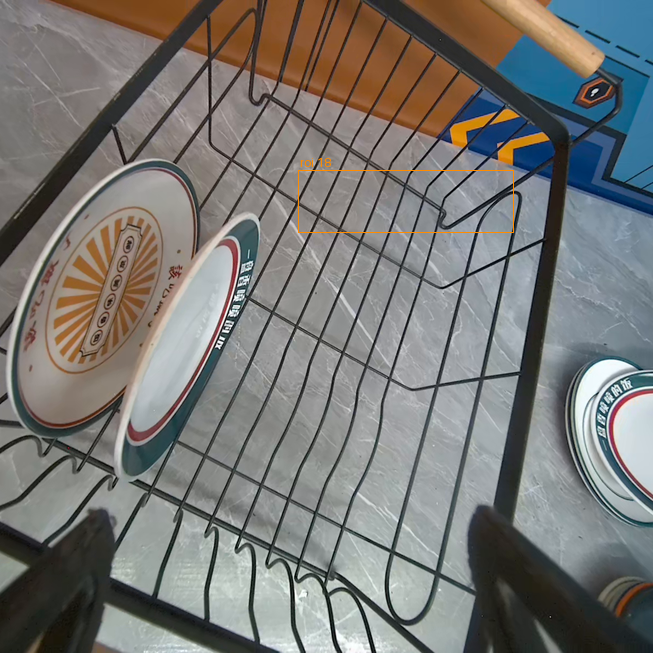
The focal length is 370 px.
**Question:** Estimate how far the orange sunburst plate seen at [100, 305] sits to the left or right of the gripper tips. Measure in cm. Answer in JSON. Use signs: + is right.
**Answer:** {"right_cm": -12}

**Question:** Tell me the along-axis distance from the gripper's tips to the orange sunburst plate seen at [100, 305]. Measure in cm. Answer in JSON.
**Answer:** {"estimate_cm": 16}

